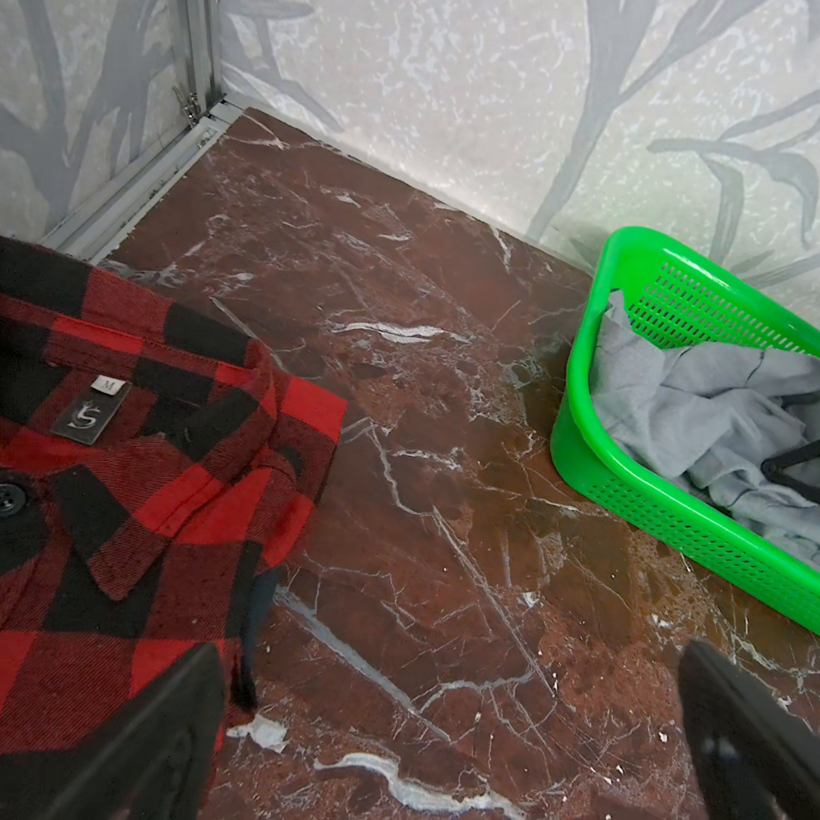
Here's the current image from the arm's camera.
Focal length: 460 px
If someone crossed the small label @ x=87, y=414 over to the gripper's opposite side, would it move left or right as seen by the camera?
right
Which direction, right or left, in the camera's frame, would you tell someone to slide the gripper so it sits level with the small label @ x=87, y=414 side to side?
left
